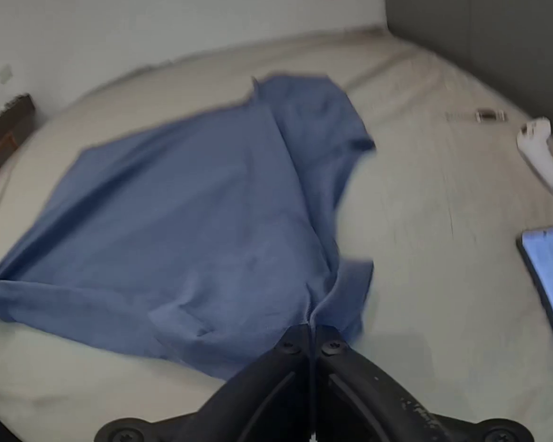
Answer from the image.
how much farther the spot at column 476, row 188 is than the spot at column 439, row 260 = 42 mm.
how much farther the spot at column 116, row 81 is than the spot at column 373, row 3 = 303 mm.
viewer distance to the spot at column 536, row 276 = 164 mm.
